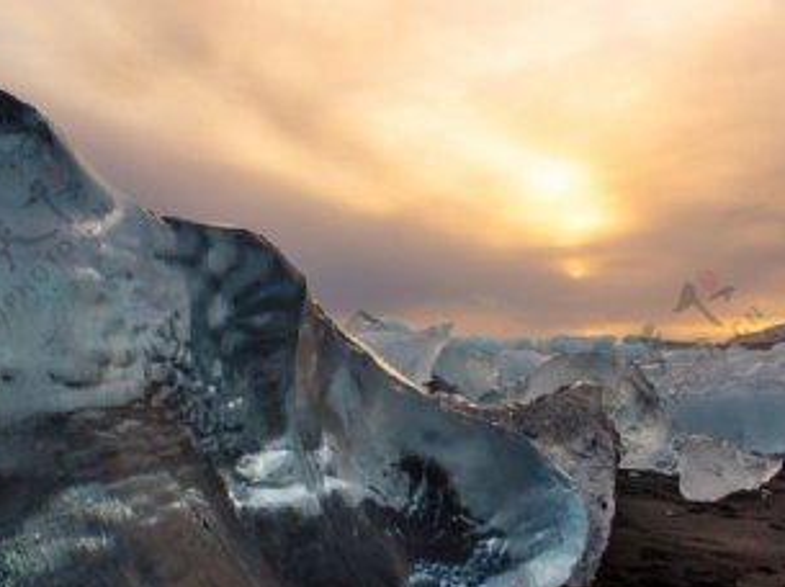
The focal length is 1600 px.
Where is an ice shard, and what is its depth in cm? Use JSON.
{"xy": [572, 451], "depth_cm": 400.4}
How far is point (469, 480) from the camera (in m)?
3.22
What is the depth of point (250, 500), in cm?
300.7
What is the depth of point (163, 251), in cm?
299.7
